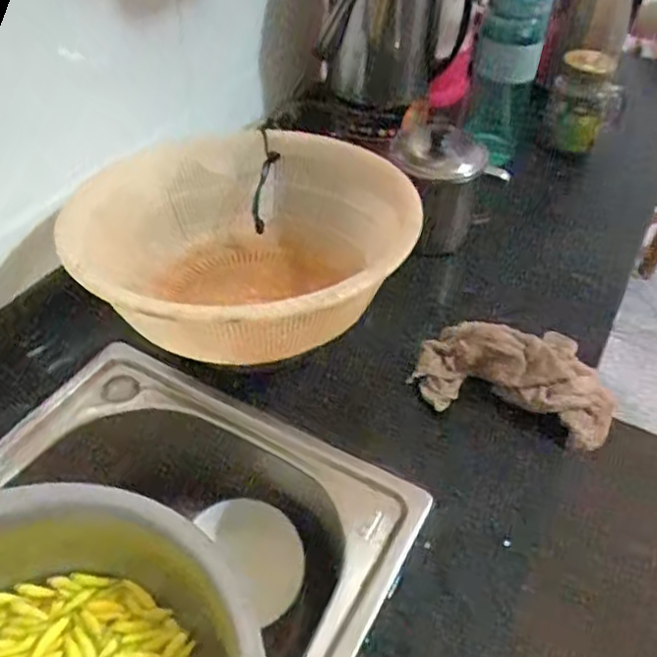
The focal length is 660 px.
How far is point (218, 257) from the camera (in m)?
0.55
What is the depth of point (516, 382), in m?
0.61
